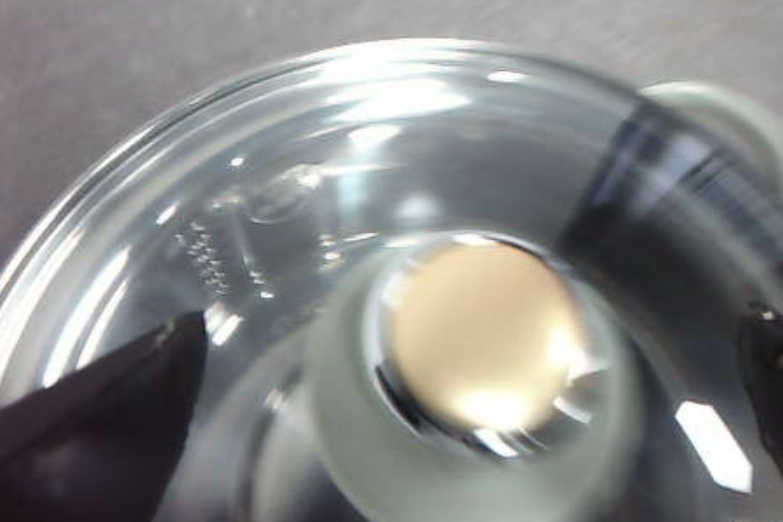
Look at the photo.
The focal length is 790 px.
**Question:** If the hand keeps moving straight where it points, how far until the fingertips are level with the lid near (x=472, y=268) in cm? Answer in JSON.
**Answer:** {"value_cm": 3.5}

